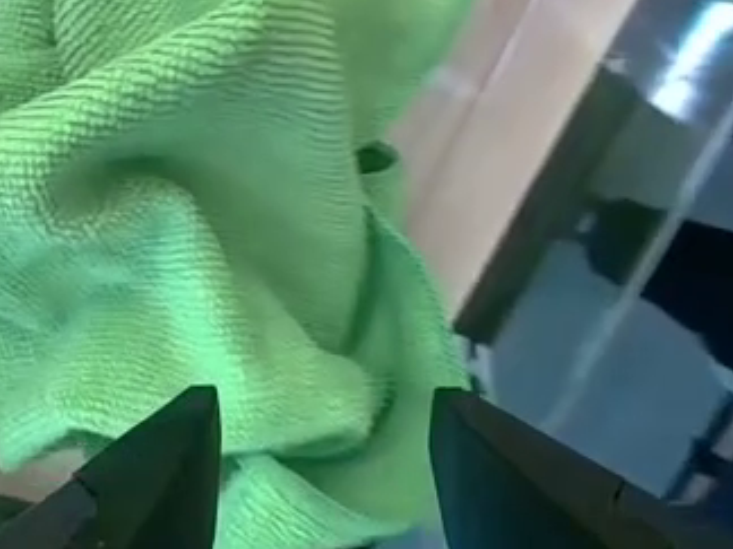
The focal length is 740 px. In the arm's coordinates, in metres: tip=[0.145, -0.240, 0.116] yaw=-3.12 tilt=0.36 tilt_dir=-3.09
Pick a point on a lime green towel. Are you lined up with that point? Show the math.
Lime green towel: at (184, 204)
Where the gripper would land: (230, 313)
Error right in the picture ≈ -0.009 m
Error up in the picture ≈ 0.023 m
Picture right, in the arm's axes = (cos(yaw), sin(yaw)) = (cos(-3.12), sin(-3.12)) = (-1.000, -0.022)
Picture up, in the arm's axes = (-sin(yaw), cos(yaw)) = (0.022, -1.000)
Move = error right · picture right + error up · picture up = -0.009 · (-1.000, -0.022) + 0.023 · (0.022, -1.000) = (0.010, -0.023) m
Target = tip + move = (0.145, -0.240) + (0.010, -0.023) = (0.155, -0.263) m
Length of the move = √(0.010² + (-0.023)²) = 0.025 m
Lined up (within 0.02 m)? 0.025 ≥ 0.02, so no
